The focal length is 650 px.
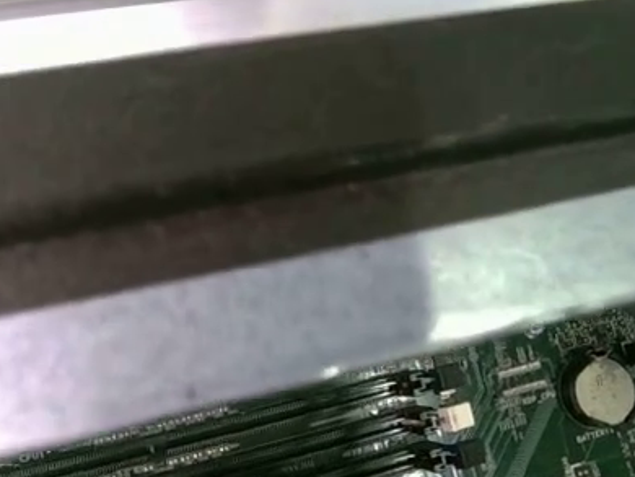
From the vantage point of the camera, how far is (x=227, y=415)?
0.173 m

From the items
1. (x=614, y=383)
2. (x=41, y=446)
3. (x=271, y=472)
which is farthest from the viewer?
(x=614, y=383)

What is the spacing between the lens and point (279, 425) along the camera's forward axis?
0.176 metres

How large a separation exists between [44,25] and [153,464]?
14.3cm

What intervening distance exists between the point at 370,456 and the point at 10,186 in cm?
16.6

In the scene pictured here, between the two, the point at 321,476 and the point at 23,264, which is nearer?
the point at 23,264

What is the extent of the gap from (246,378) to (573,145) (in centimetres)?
2.4

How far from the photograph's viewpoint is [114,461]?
0.534 feet

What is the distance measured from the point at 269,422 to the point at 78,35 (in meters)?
0.138

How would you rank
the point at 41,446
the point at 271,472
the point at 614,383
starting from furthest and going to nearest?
the point at 614,383 > the point at 271,472 > the point at 41,446

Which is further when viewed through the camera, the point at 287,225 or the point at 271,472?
the point at 271,472

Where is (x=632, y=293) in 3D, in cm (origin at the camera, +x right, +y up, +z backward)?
(1.8, -0.3, -3.9)

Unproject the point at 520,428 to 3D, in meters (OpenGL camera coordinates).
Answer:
(0.059, -0.056, -0.197)

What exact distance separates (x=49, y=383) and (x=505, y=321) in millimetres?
24

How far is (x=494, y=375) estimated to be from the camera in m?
0.198

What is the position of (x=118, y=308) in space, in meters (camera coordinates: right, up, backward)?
(-0.010, -0.003, -0.031)

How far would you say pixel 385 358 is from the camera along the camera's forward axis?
0.034 m

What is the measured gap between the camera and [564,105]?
0.039m

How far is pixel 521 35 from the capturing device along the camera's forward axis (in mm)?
39

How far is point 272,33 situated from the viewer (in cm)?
22.5

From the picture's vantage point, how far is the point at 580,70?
0.040 m

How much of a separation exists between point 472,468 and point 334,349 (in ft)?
0.568
